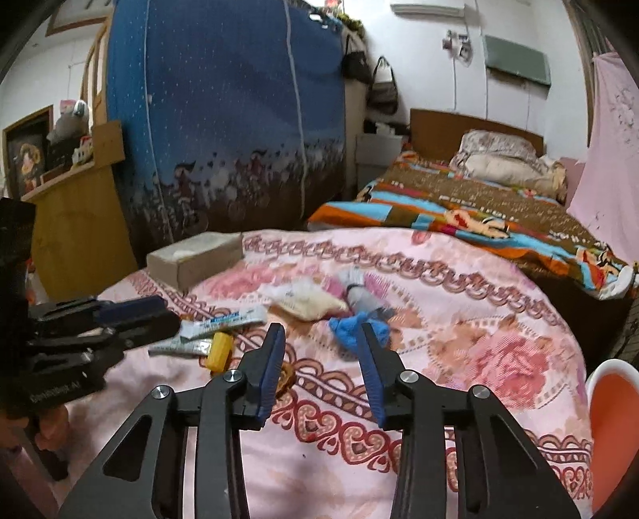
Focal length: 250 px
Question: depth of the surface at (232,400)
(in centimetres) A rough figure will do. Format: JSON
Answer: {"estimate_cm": 7}

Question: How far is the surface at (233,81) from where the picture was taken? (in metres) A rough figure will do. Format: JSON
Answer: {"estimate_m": 0.69}

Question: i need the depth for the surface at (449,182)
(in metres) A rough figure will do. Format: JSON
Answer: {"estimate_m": 1.25}

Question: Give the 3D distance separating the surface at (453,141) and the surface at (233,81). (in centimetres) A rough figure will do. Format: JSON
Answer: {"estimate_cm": 201}

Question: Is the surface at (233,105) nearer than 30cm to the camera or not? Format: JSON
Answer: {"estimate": false}

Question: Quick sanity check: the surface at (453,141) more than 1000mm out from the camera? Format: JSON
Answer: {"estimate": true}

